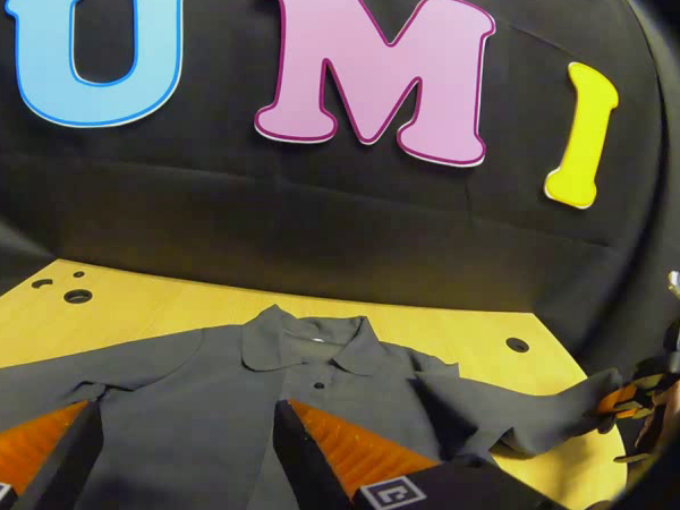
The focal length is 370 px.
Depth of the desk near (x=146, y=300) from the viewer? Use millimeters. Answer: About 548mm
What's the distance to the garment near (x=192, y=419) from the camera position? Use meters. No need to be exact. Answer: About 0.35m
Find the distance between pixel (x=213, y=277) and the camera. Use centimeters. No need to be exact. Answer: About 64cm
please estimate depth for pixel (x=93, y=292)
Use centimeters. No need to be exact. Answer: About 53cm
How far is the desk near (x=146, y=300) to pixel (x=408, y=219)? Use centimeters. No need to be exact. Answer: About 47cm
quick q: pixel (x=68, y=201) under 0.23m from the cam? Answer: Nope
